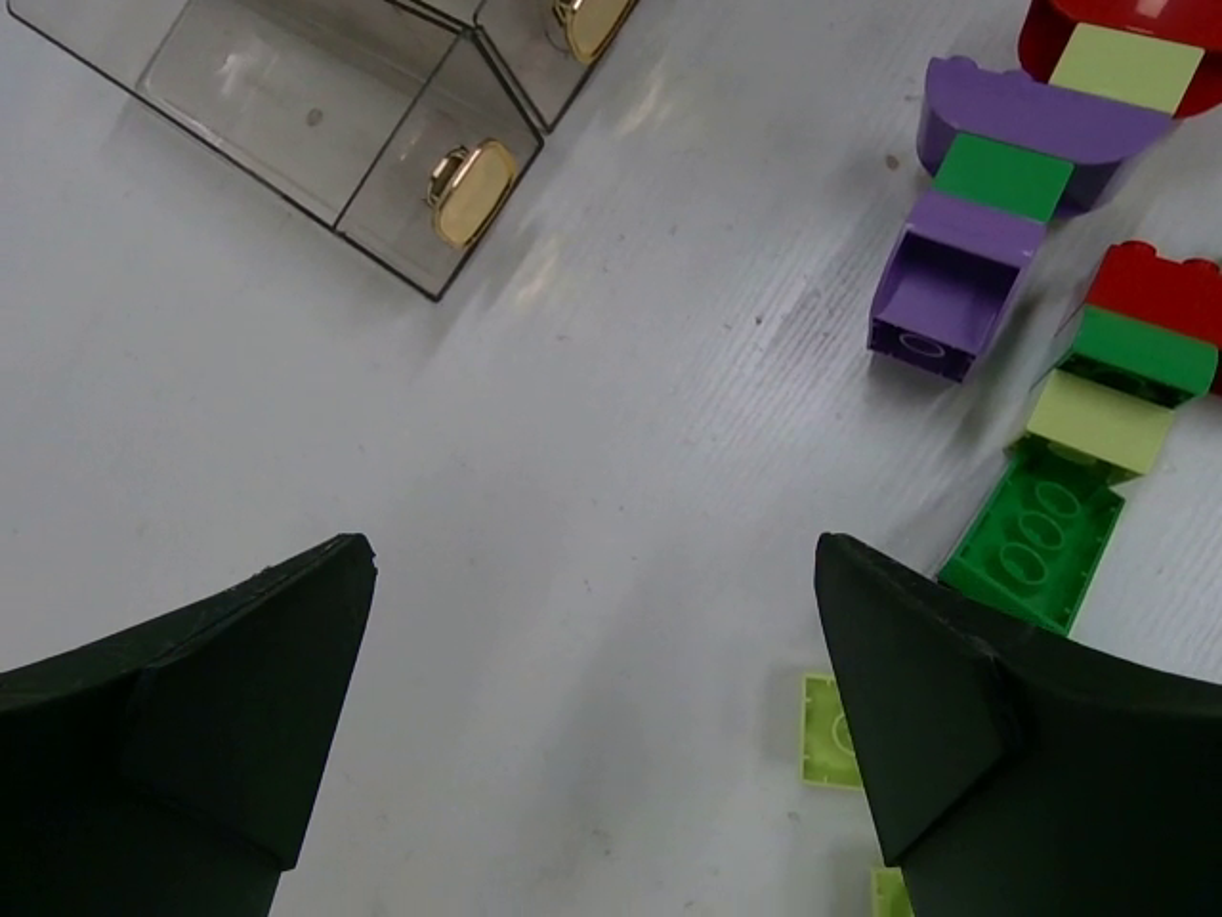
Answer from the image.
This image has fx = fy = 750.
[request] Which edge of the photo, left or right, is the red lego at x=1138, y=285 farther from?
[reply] left
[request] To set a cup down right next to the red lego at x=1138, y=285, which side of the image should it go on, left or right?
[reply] right
